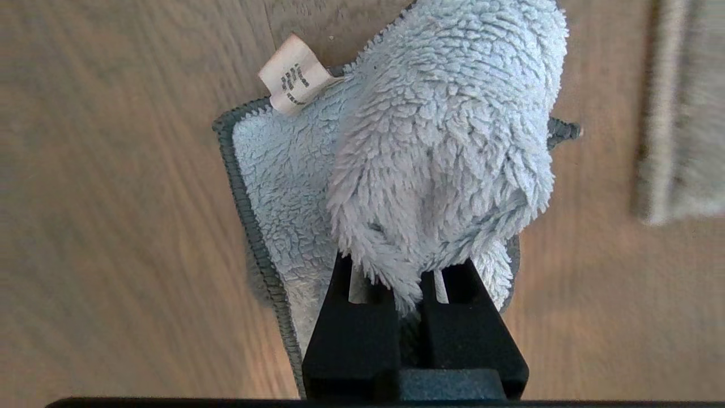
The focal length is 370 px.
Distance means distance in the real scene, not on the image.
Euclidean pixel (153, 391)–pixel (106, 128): 15.1 cm.
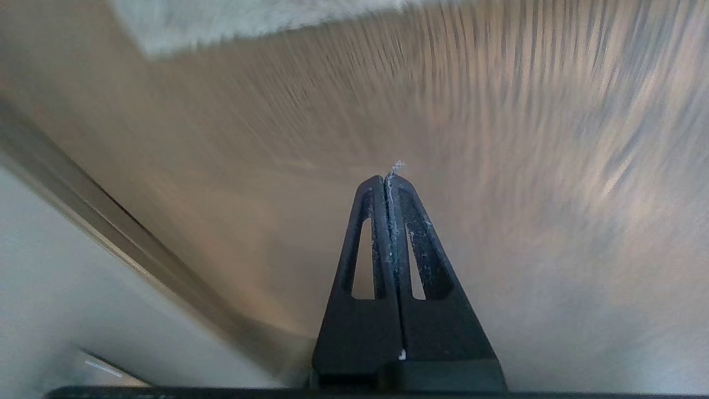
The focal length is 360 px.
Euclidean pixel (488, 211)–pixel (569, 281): 9.5 cm.
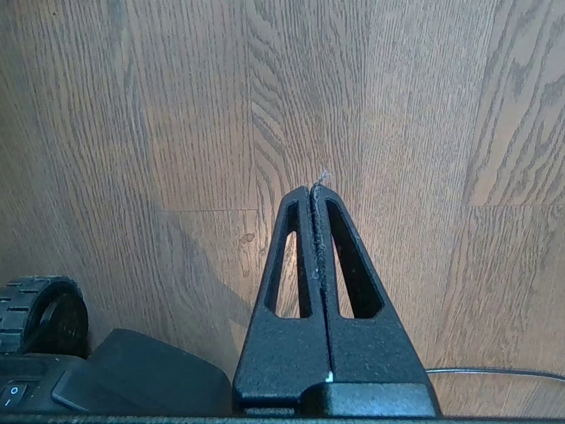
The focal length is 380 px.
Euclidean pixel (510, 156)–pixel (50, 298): 57.1 cm.
